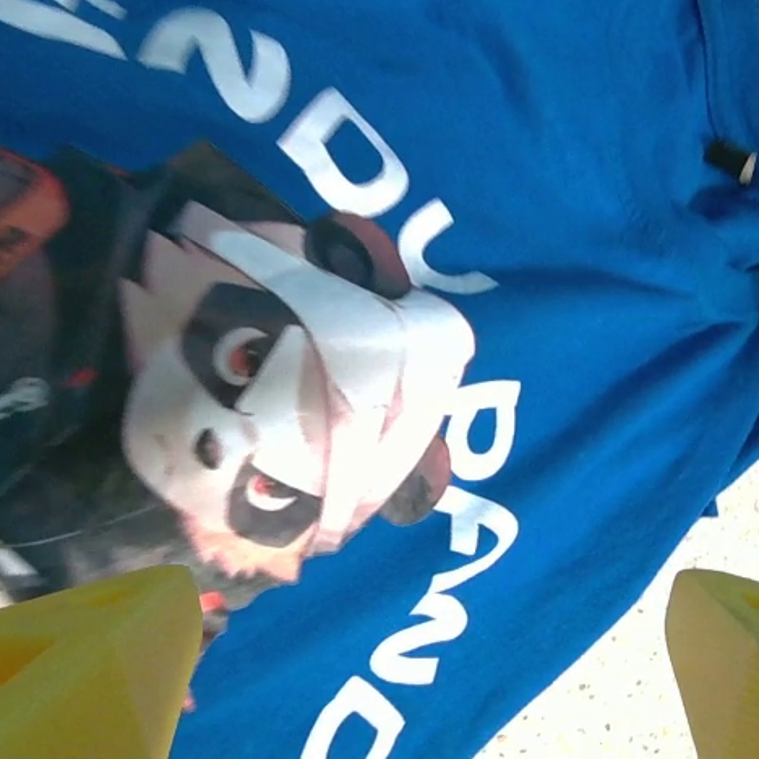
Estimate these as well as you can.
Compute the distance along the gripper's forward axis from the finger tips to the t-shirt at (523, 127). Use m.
0.128 metres
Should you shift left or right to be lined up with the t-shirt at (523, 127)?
right
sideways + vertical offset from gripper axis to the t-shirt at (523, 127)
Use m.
0.025 metres to the right; 0.052 metres up
